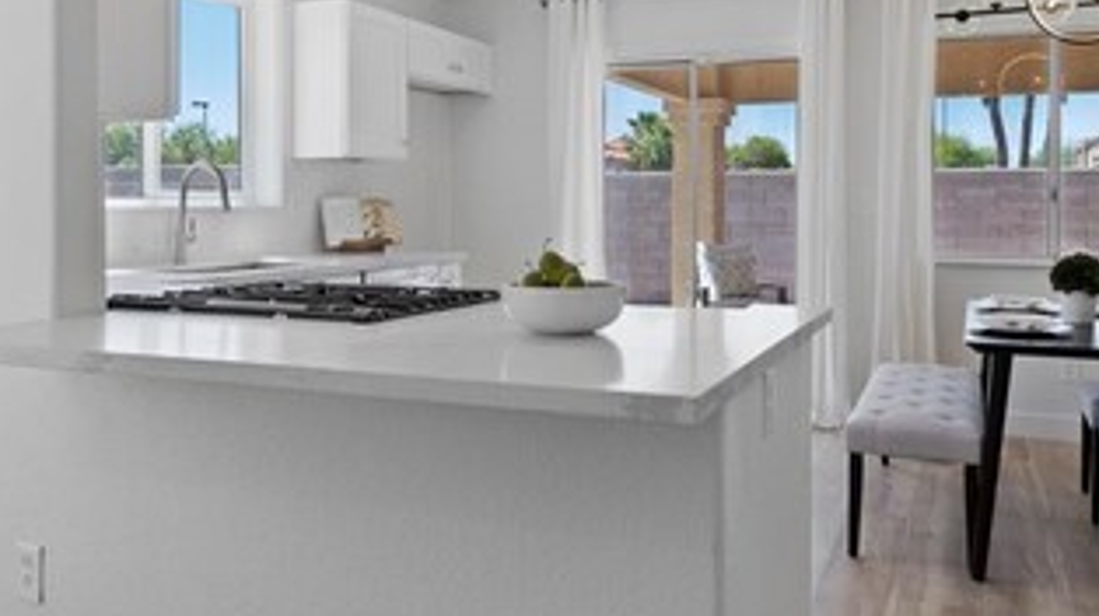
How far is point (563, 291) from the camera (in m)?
1.814
